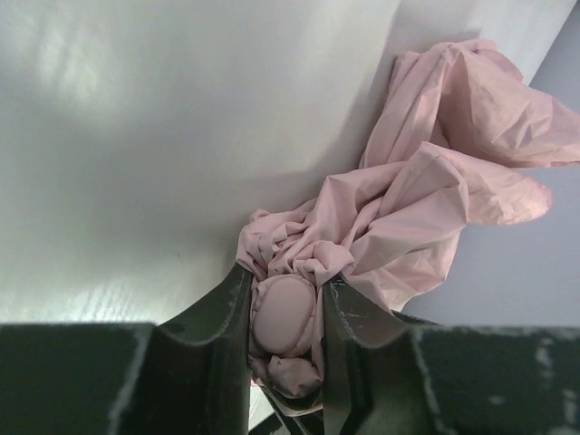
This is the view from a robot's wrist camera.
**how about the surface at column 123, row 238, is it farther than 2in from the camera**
Yes.

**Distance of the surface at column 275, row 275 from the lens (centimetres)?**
Around 13.0cm.

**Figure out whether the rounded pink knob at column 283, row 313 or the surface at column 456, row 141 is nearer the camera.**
The rounded pink knob at column 283, row 313.

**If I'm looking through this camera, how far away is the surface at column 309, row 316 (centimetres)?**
Around 11.9cm.

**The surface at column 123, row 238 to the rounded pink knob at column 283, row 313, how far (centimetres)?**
Around 5.5cm.

